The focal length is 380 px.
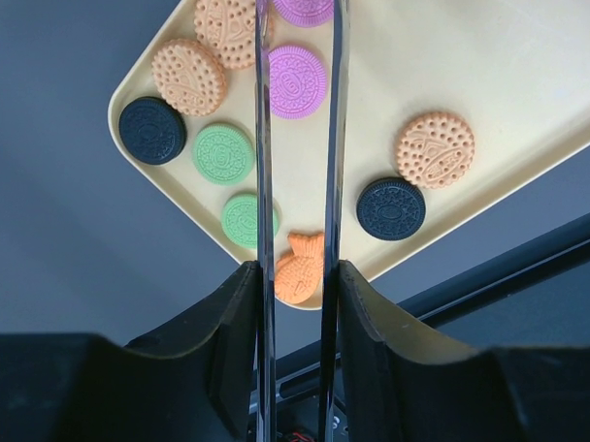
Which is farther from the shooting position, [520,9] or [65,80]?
[65,80]

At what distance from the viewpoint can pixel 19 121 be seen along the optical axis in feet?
0.95

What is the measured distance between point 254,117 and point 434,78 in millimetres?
115

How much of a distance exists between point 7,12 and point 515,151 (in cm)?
34.6

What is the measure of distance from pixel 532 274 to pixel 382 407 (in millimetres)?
274

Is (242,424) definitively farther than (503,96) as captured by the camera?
No

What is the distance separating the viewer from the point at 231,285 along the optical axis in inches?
4.57

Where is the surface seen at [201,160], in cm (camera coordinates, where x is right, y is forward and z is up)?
(-6.6, 26.8, 4.3)

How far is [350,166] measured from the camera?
0.850 feet

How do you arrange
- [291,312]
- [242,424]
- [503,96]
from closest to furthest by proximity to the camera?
1. [242,424]
2. [503,96]
3. [291,312]

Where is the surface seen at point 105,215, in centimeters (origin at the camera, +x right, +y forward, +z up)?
(-15.9, 31.6, 0.5)

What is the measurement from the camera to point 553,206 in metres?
0.25

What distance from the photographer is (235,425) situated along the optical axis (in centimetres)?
9.6

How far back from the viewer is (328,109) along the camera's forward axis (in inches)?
9.59

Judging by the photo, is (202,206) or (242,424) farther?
(202,206)

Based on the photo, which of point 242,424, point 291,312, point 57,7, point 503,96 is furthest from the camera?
point 291,312

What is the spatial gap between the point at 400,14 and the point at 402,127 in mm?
65

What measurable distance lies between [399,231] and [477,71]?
0.359 feet

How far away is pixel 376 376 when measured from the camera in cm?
7.1

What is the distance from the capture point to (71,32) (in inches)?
9.87

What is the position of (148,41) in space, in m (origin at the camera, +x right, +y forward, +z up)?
(-0.095, 0.245, 0.117)

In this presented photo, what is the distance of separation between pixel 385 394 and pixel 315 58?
8.08 inches

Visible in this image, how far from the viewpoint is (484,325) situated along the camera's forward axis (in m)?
0.30
